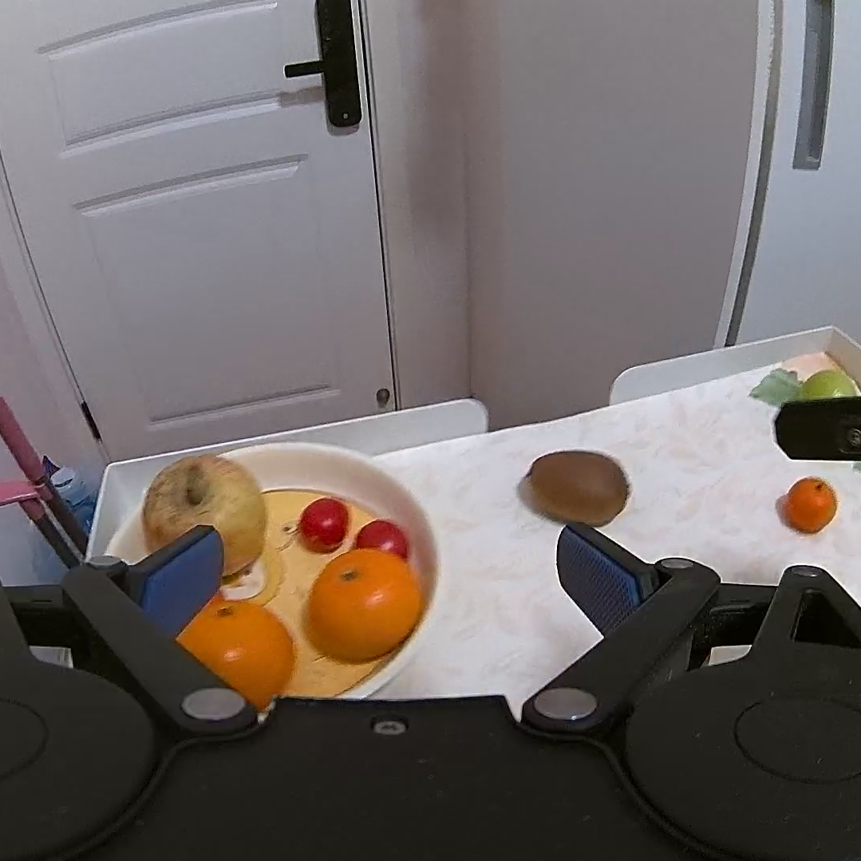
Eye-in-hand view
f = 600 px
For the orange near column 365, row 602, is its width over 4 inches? no
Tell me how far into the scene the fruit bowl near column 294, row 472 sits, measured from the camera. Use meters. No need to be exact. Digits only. 0.39
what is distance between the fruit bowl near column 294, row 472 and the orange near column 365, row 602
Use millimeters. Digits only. 140
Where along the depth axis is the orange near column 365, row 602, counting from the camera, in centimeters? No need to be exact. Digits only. 27
